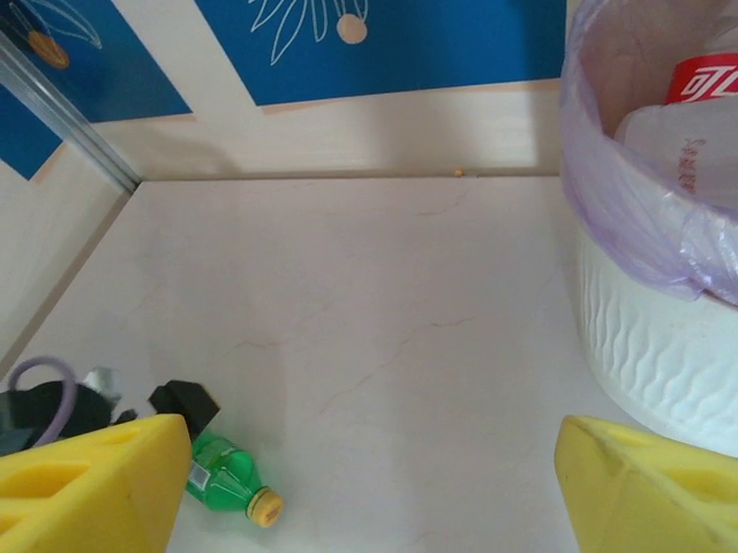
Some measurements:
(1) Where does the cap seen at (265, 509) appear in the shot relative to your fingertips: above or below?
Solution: Below
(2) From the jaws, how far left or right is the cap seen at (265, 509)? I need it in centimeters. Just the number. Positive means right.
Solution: -9.8
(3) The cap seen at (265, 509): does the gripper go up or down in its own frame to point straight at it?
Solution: down
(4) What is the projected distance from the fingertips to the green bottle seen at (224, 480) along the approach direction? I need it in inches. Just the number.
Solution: 9.0
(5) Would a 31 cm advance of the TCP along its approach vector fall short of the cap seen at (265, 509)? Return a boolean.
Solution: False
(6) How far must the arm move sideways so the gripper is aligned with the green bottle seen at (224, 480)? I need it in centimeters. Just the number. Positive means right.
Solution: -14.1
